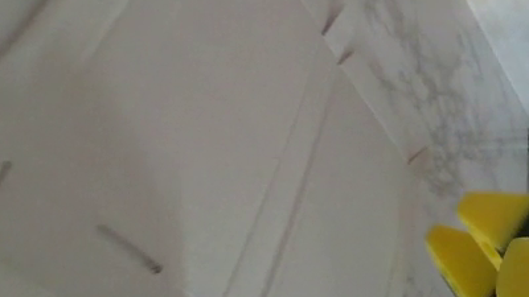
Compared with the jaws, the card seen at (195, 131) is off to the left.
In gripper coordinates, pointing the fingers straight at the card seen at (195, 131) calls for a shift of 23 millimeters to the left and 67 millimeters down.
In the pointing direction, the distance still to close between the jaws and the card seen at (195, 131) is 149 millimeters.
